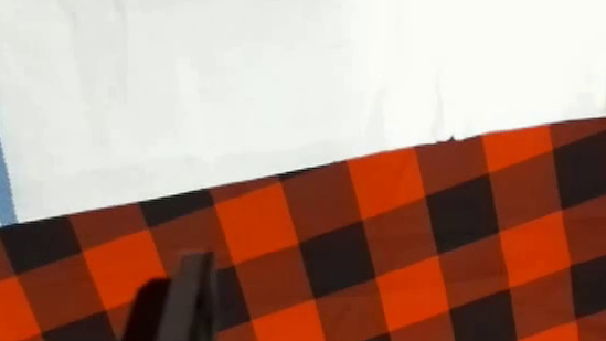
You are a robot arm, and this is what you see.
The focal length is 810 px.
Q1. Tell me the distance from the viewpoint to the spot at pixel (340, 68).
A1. Roughly 0.445 metres from the viewpoint.

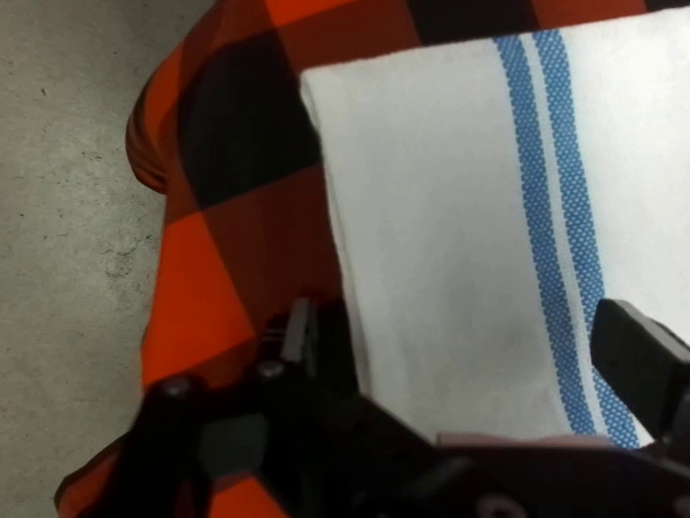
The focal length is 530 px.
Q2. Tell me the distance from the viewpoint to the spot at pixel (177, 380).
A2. Roughly 0.110 metres from the viewpoint.

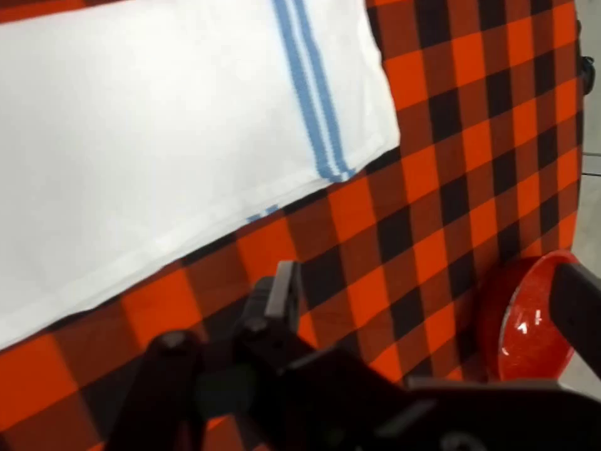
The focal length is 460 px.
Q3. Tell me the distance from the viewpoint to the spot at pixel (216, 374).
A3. Roughly 0.112 metres from the viewpoint.

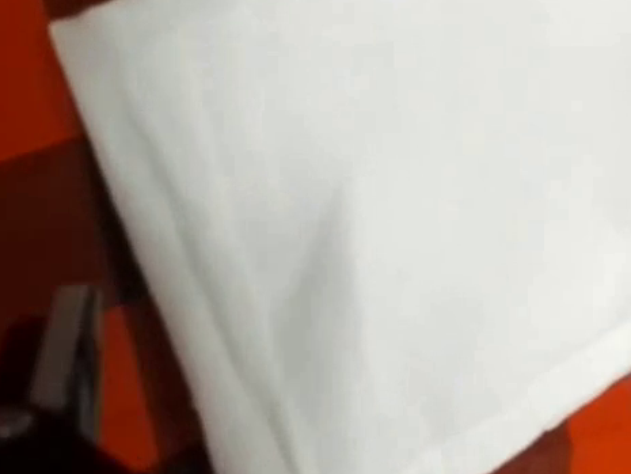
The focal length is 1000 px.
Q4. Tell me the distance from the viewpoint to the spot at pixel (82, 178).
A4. Roughly 0.210 metres from the viewpoint.

